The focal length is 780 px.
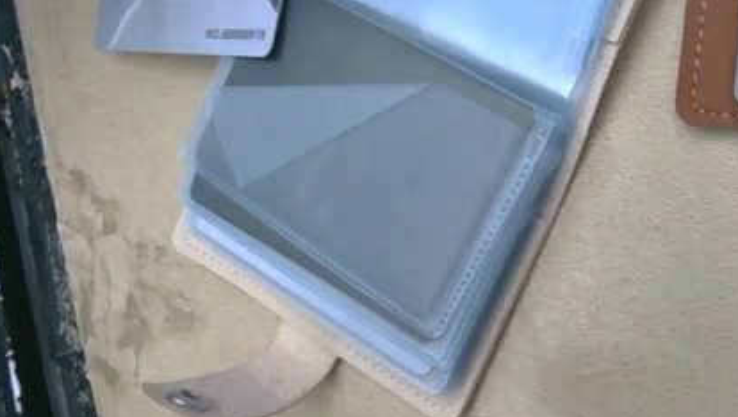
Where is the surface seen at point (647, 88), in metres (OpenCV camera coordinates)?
(0.062, -0.027, 0.168)

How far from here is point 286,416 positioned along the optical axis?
9.02 inches

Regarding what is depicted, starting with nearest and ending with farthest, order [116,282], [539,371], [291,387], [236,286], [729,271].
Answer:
[729,271] → [539,371] → [291,387] → [236,286] → [116,282]

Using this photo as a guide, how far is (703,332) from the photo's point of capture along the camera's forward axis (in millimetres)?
159

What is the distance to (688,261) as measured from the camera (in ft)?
0.530

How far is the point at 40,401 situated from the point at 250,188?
14.7 cm

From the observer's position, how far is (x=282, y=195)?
0.668 ft

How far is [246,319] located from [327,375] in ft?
0.108

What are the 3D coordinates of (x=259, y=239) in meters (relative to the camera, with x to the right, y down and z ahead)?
(-0.028, 0.009, 0.210)

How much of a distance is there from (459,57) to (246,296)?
100 mm

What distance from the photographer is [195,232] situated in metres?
0.226

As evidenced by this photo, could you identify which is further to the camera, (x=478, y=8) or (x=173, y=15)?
(x=173, y=15)

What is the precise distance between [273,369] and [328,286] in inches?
1.67

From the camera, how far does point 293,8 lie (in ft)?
0.690

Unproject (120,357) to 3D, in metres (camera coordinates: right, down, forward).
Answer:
(-0.081, 0.050, 0.271)

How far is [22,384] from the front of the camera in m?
0.300

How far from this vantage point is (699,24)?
155 mm

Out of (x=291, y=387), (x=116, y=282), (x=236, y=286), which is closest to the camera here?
(x=291, y=387)

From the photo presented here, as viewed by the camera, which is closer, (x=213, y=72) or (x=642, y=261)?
(x=642, y=261)

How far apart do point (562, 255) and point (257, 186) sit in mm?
81

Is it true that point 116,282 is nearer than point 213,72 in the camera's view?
No

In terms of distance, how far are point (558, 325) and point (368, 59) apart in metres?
0.079

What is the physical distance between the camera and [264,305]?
0.234m
